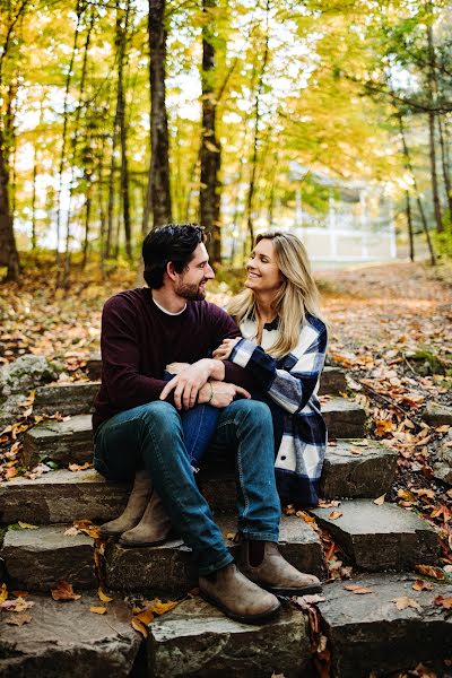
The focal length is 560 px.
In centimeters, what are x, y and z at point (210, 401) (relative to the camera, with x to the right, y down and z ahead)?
(-8, 33, 292)

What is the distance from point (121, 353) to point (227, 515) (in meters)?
1.09

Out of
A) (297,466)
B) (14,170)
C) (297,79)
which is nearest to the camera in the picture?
(297,466)

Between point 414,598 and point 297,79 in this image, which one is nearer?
point 414,598

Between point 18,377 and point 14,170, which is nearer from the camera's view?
point 18,377

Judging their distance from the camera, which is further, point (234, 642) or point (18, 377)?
point (18, 377)

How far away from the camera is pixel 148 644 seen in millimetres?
2430

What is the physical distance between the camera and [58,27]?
843 centimetres

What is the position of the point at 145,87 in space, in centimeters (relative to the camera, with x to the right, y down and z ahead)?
(-145, -450, 1002)

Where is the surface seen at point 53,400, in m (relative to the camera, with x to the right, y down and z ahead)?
(-1.25, 0.45, 4.06)

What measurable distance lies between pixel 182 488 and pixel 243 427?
44cm

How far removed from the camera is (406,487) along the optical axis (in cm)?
364

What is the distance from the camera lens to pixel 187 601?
8.69 ft

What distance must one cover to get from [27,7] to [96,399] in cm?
727

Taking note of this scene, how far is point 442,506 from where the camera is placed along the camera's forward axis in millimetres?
3492

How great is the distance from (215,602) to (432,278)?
12108 millimetres

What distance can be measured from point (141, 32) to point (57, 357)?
4843 mm

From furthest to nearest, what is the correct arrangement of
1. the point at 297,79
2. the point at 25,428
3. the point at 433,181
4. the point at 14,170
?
the point at 433,181 → the point at 14,170 → the point at 297,79 → the point at 25,428

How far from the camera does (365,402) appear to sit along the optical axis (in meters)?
4.34

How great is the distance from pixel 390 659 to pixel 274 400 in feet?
4.41

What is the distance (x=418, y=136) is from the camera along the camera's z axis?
2659cm

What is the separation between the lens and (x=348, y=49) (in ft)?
29.3

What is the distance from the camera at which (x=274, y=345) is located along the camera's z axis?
3.38 meters
